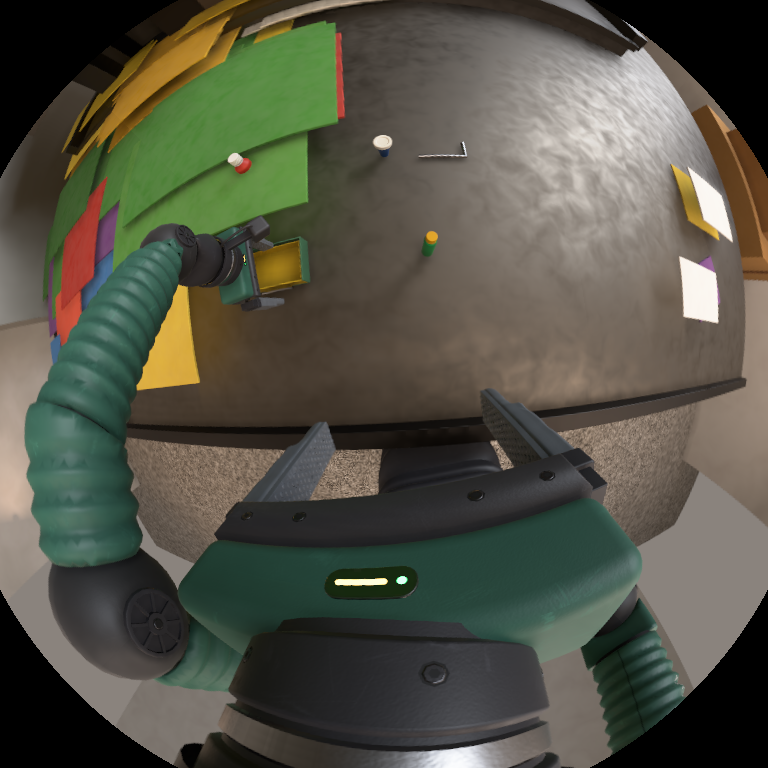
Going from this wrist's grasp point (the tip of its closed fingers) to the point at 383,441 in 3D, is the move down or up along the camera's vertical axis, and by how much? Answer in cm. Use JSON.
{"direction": "down", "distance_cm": 8.7}

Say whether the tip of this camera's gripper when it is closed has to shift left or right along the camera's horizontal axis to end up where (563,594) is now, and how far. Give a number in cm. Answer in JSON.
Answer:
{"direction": "right", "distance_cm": 1.6}

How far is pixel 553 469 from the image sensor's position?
0.196 feet

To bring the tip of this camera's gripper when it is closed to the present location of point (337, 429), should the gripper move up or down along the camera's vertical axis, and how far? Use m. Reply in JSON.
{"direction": "down", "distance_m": 0.068}

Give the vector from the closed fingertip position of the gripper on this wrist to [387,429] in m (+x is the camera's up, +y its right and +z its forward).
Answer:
(-0.063, -0.008, 0.333)

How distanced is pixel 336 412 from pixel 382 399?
0.339ft

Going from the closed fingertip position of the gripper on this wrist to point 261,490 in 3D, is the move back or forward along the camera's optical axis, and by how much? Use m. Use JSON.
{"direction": "back", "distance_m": 0.078}

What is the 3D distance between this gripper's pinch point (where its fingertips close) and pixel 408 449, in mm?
424

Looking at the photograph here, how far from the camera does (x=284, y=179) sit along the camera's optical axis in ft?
1.172

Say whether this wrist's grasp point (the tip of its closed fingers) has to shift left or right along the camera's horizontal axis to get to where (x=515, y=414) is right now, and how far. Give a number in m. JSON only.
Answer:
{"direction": "right", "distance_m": 0.052}

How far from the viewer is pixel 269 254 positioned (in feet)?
1.547

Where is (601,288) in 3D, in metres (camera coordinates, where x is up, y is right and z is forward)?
(0.219, 0.498, 0.428)

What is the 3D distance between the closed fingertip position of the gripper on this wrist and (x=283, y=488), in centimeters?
9.7

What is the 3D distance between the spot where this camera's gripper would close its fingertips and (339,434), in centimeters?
35.9

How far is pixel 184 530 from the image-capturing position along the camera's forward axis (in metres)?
1.970

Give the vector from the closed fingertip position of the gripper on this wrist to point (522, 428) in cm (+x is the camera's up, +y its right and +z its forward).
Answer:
(0.7, 4.9, -7.6)

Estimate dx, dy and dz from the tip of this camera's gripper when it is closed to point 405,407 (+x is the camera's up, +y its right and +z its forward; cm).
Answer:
(-2.1, 2.9, 35.2)

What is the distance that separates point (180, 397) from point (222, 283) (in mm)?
492

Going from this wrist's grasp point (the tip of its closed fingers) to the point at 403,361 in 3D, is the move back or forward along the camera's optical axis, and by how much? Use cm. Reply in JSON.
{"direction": "forward", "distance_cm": 32.9}

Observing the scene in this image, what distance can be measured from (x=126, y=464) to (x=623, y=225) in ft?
3.007
